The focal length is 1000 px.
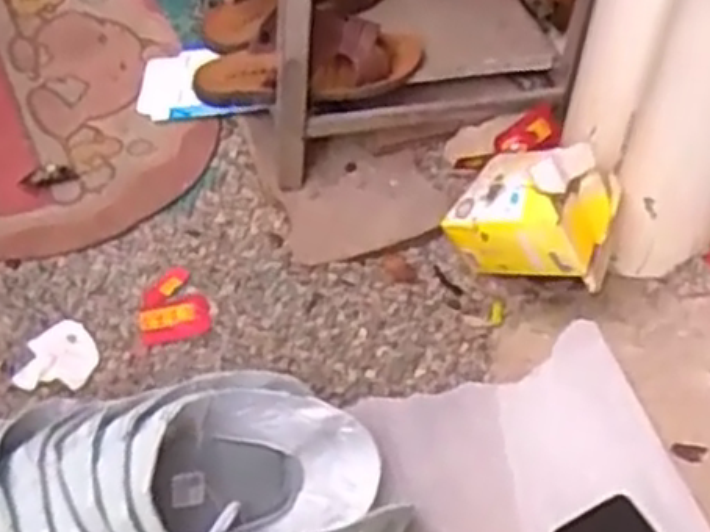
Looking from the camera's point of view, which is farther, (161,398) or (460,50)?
(460,50)

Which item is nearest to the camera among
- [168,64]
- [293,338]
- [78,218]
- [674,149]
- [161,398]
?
[161,398]

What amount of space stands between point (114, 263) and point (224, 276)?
0.115 m

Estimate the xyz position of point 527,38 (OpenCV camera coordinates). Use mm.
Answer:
(207, -271, 1188)

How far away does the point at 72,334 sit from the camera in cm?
97.3

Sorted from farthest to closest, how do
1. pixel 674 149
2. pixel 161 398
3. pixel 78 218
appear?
1. pixel 78 218
2. pixel 674 149
3. pixel 161 398

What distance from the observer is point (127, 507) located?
72.9 cm

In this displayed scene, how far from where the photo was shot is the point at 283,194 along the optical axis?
1.089 meters

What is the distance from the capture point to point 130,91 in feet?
4.013

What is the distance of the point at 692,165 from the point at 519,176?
0.155 meters

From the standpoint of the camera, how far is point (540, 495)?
0.826 m

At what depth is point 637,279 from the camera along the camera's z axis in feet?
3.206

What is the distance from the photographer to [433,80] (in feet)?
3.680

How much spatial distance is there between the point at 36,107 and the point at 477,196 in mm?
566

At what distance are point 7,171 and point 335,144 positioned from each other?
1.214 feet

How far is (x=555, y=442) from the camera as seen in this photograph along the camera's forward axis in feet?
2.785

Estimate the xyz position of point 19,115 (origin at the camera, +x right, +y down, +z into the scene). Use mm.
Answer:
(-396, -178, 1202)

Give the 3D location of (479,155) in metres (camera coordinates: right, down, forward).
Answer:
(0.134, -0.119, 1.073)

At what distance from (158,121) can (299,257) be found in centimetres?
27.9

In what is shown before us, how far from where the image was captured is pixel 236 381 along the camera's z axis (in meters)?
0.815

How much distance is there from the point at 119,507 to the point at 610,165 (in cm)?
56.3

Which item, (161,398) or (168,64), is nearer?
(161,398)

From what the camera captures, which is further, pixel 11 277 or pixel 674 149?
pixel 11 277
